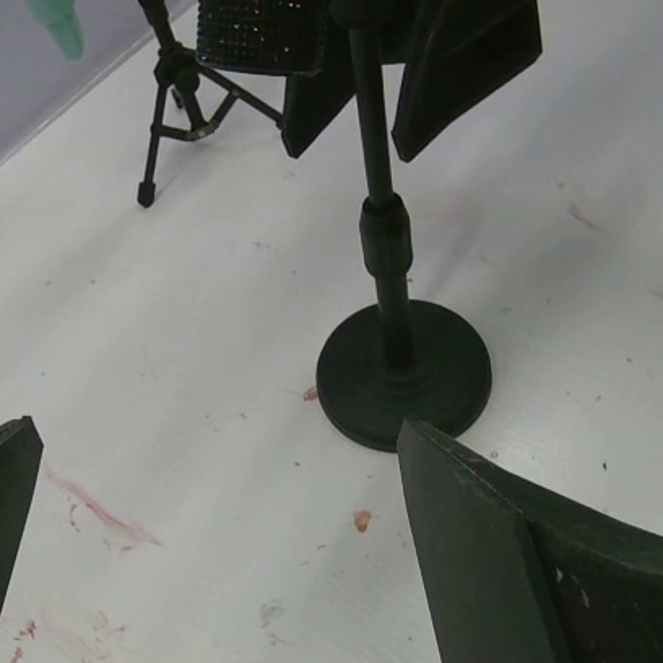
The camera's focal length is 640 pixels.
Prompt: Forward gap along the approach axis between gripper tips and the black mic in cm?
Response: roughly 11.1 cm

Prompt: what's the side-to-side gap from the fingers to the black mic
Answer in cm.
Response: right by 1.2 cm

